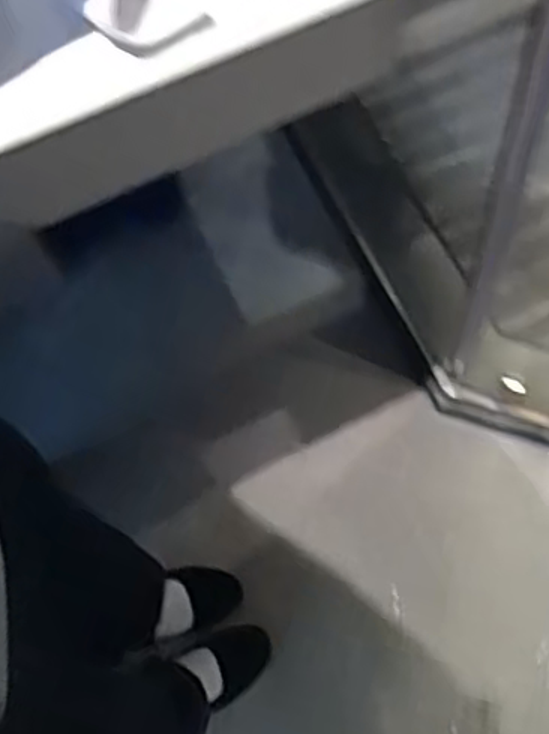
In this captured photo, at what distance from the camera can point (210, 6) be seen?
1.898 feet

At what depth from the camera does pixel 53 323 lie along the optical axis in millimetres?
1002

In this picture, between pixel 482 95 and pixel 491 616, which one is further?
pixel 482 95

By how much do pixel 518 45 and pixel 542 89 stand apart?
7.9 centimetres

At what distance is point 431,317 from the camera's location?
1331 millimetres

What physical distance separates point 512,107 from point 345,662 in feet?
2.826

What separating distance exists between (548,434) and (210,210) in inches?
21.80

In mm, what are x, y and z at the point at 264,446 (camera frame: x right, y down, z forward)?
(-12, 111, 1274)

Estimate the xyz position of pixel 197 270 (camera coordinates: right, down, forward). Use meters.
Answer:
(-0.086, -0.109, 1.027)

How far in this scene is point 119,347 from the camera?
1014 millimetres

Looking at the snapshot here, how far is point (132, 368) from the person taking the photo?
101.7 cm

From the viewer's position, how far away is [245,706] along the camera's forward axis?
114.6cm

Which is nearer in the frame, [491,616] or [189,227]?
[189,227]

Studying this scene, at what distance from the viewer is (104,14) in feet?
1.846

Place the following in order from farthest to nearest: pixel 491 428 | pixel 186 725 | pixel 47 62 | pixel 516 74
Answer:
pixel 516 74, pixel 491 428, pixel 186 725, pixel 47 62

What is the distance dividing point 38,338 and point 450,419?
1.916 feet

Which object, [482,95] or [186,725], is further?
[482,95]

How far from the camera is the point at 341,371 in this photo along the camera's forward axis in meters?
1.294

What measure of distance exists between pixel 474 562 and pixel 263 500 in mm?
306

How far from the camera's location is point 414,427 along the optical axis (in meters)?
1.280

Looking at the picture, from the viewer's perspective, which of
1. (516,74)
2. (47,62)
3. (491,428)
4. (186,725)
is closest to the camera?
(47,62)

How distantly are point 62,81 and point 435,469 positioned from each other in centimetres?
84.7

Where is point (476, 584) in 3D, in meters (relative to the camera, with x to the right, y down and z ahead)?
(0.279, 0.300, 1.242)
